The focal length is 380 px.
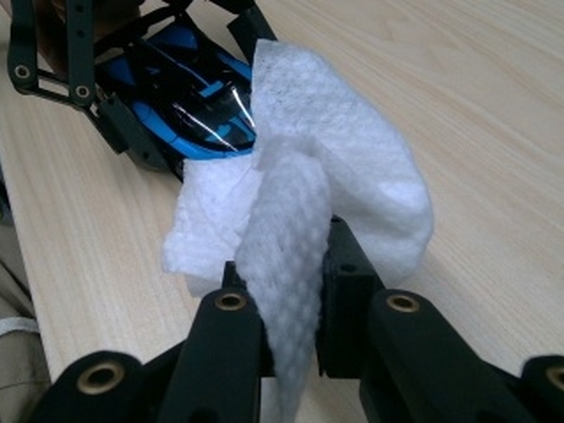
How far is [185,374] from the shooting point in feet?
0.17

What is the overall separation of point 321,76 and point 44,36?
13.2 centimetres

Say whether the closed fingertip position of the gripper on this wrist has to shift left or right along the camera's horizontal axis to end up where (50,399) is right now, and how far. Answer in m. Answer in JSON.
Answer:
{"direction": "left", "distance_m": 0.031}

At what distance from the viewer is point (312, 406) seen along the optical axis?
0.420ft

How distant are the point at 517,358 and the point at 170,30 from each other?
20.8cm

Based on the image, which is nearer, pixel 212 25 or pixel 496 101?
pixel 496 101

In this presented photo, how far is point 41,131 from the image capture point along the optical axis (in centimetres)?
21.5

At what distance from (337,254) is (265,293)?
0.71 inches

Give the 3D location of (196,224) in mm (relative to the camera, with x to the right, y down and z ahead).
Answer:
(-21, 3, 94)

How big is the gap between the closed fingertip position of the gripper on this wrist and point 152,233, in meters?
0.08

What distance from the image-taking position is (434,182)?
0.579 ft

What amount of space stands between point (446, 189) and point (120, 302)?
148 mm

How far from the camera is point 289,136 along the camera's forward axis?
0.10 m

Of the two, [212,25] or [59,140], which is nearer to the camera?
[59,140]

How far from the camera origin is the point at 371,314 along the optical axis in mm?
69

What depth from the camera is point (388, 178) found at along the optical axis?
97 millimetres

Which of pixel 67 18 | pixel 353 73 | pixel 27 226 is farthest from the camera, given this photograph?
pixel 353 73

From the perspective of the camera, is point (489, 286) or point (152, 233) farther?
point (152, 233)

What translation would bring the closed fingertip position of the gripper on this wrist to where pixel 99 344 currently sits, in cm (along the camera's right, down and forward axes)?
(-7.2, 4.5, 3.1)

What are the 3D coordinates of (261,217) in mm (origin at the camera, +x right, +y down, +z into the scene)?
(-5, 1, 83)

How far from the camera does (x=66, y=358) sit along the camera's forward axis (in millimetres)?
141

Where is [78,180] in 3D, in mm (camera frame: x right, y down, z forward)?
(-106, -16, 191)

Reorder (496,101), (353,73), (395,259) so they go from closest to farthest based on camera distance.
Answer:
(395,259) → (496,101) → (353,73)

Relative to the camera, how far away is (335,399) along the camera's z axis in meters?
0.13

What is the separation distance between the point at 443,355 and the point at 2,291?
0.30 metres

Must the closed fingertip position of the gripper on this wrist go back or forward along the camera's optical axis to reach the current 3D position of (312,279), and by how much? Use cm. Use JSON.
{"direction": "back", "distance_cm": 3.0}

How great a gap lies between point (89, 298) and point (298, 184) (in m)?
0.12
